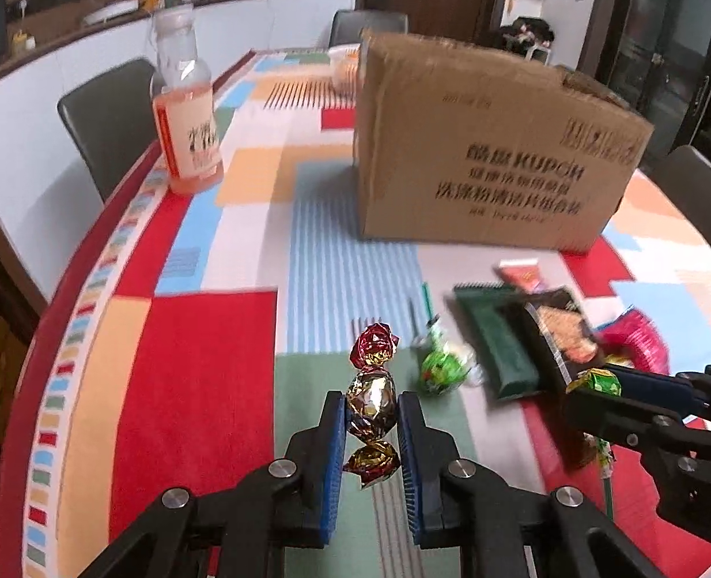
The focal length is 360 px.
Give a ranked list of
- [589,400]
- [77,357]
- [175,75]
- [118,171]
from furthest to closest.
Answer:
[118,171] > [175,75] > [77,357] > [589,400]

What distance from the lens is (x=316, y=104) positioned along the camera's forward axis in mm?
532

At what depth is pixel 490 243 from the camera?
0.29 metres

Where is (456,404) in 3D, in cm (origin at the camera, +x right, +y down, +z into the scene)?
(5.9, 6.7, 19.5)

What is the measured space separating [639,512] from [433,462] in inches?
7.56

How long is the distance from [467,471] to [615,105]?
13.48 inches

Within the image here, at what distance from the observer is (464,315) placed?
0.787 ft

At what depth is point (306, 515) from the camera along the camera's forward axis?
0.221ft

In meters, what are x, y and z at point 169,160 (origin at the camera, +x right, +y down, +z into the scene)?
(-0.189, -0.132, 0.307)

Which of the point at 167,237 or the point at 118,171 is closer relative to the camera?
the point at 167,237

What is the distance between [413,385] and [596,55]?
85.62 inches

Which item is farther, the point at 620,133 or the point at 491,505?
the point at 620,133

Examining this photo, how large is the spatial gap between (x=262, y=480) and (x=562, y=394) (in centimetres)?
18.0

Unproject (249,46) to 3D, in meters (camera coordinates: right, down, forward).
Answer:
(-0.595, -1.342, 1.558)

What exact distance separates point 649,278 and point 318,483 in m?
0.40

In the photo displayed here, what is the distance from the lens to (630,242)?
13.03 inches

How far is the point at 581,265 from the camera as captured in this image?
0.952ft

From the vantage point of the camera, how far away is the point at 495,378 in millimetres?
198

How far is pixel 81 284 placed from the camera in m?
0.24

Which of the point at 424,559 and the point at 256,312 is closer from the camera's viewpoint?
the point at 424,559

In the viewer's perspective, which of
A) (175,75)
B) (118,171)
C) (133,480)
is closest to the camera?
(133,480)

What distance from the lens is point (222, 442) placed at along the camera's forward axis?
0.565 feet
